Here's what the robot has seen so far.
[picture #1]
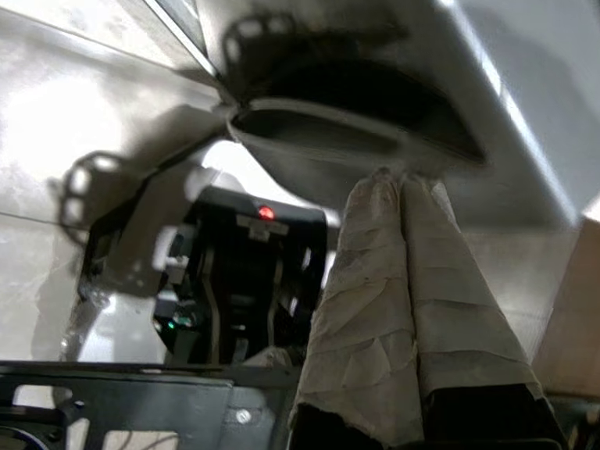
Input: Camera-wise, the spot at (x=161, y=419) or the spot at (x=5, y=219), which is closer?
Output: the spot at (x=161, y=419)
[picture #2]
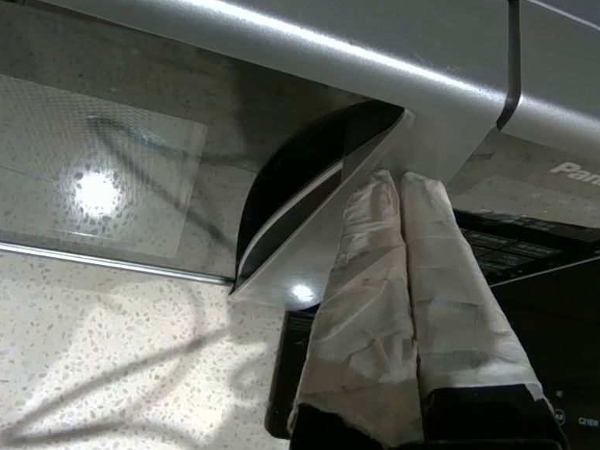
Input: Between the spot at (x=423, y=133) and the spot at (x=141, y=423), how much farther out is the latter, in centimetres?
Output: 20.5 centimetres
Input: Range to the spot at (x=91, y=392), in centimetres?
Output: 30.8 centimetres
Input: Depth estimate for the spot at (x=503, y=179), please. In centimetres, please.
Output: 12.5 centimetres
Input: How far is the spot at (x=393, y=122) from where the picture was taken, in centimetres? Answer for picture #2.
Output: 10.7 centimetres
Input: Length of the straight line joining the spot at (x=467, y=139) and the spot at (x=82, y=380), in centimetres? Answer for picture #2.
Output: 28.0 centimetres
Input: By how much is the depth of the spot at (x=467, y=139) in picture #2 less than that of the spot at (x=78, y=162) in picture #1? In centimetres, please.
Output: 97.3 centimetres
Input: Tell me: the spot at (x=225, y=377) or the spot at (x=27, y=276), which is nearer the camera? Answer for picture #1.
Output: the spot at (x=225, y=377)
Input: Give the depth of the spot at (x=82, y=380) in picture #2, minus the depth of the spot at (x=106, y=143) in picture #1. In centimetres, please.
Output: -77.2 centimetres
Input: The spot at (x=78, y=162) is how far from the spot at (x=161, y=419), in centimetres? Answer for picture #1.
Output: 79.6 centimetres
